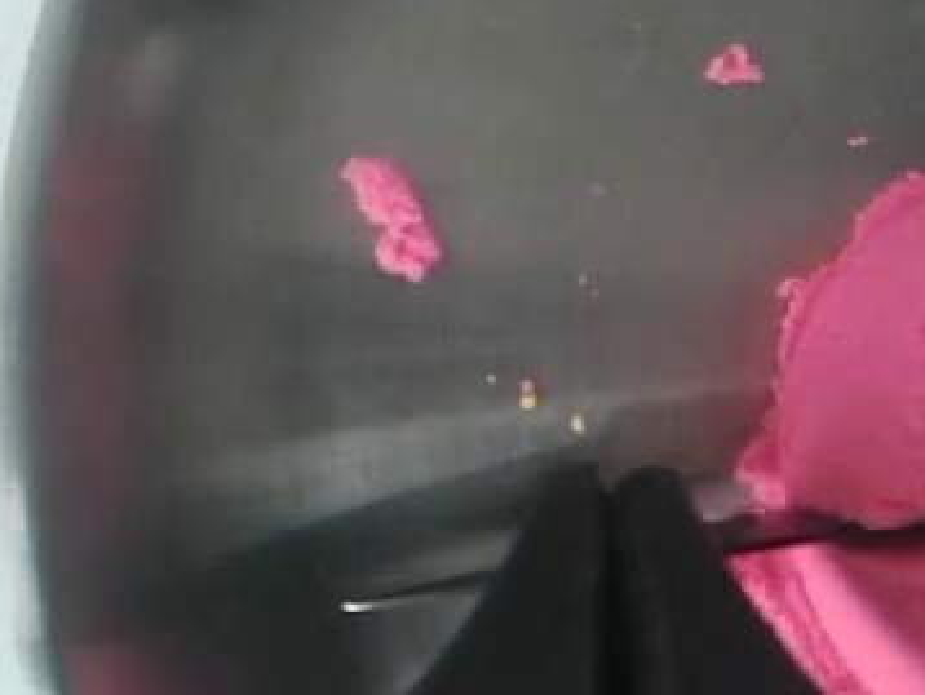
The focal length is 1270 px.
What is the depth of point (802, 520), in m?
0.132
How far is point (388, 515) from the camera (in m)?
0.139
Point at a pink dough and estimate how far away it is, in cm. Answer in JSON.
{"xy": [383, 192], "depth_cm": 14.1}
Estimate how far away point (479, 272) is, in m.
0.143
